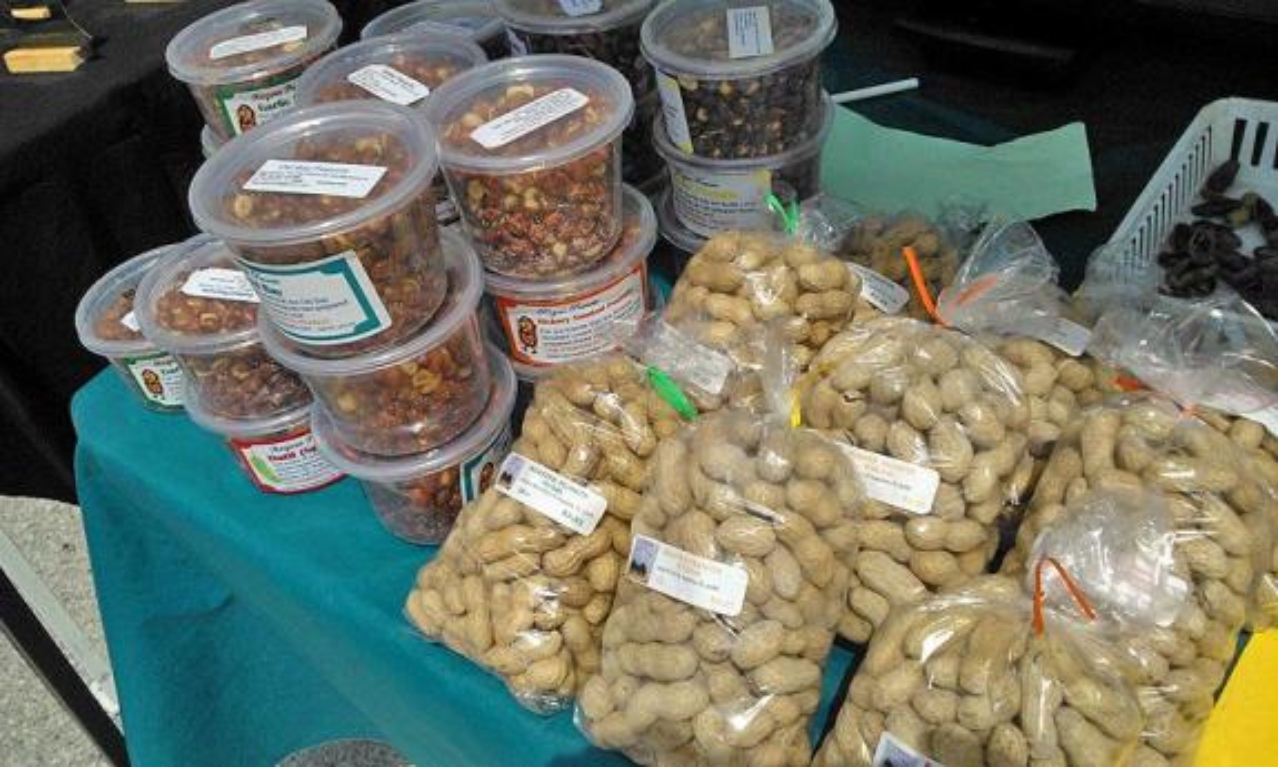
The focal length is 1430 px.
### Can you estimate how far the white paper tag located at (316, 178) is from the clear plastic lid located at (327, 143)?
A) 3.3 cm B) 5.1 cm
B

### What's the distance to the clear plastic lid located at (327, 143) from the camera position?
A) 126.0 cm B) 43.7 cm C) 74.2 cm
C

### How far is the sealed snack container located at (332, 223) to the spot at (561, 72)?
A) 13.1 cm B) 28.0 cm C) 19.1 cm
C

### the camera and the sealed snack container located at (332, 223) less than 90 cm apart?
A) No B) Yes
B

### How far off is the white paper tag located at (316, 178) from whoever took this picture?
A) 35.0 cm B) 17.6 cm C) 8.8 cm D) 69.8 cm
D

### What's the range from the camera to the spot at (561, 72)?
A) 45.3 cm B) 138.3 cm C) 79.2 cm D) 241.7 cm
C

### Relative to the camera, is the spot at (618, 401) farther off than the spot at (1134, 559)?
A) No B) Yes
B

